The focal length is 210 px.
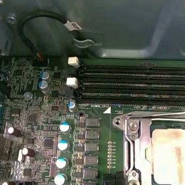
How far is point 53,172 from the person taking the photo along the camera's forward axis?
16.7cm

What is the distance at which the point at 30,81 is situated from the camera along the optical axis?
0.650ft

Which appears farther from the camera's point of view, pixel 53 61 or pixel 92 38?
pixel 53 61

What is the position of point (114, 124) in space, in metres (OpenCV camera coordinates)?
(0.019, 0.027, 0.178)

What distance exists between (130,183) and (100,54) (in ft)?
0.388

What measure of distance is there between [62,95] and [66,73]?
2.2 cm

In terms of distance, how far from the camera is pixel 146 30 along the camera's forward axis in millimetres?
169

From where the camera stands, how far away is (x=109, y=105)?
0.186 metres

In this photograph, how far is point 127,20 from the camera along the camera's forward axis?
0.527 feet

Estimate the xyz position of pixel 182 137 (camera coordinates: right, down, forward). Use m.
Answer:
(0.073, 0.037, 0.165)

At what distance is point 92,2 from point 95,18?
0.053 feet

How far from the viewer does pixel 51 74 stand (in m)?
0.200

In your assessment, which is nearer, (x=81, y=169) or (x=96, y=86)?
(x=81, y=169)

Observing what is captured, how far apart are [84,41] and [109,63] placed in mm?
33

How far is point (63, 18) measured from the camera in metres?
0.160

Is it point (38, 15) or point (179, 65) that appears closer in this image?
point (38, 15)

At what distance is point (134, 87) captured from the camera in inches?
7.46
